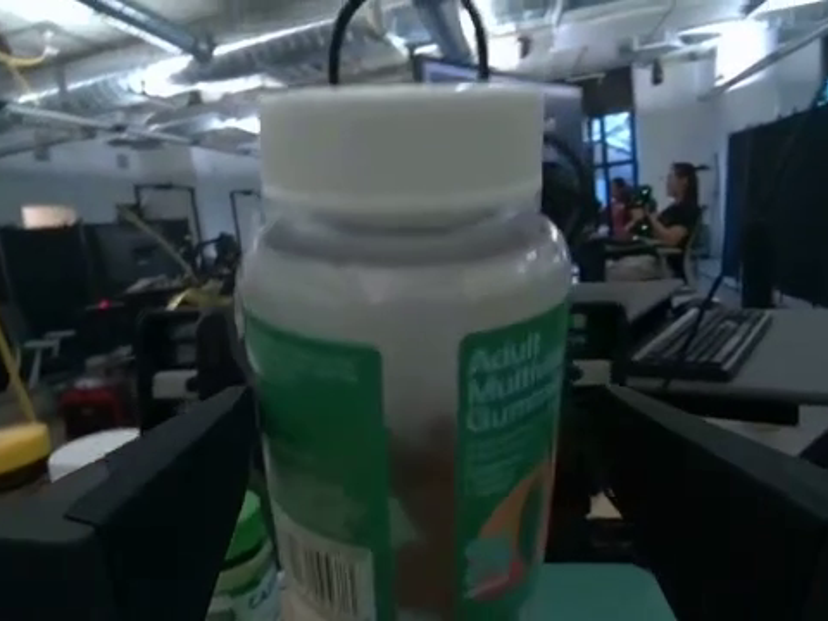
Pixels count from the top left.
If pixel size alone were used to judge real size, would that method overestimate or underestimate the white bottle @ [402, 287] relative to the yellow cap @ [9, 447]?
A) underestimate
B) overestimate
B)

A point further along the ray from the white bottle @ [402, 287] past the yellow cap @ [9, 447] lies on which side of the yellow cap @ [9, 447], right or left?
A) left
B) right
A)

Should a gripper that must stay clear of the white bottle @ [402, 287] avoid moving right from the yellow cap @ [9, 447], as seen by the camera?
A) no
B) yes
B)

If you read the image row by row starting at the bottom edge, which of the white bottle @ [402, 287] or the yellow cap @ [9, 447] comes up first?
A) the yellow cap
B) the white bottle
A)

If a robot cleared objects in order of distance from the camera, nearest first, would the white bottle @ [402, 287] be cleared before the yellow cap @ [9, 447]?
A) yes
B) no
A)

